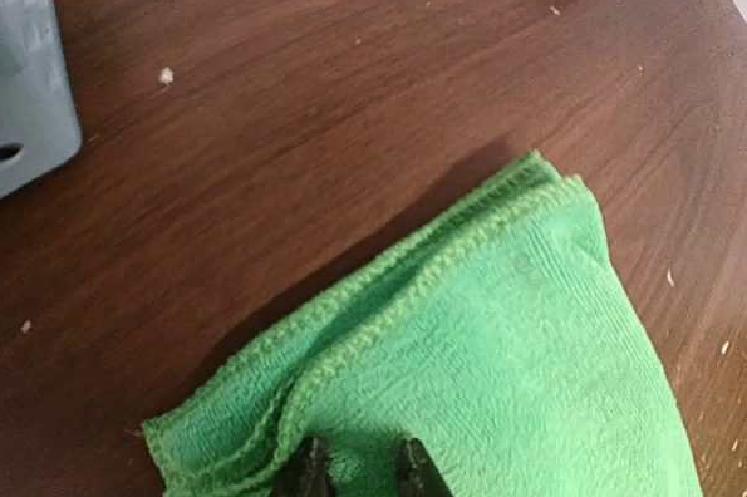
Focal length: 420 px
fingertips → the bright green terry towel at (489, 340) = 1.8 in
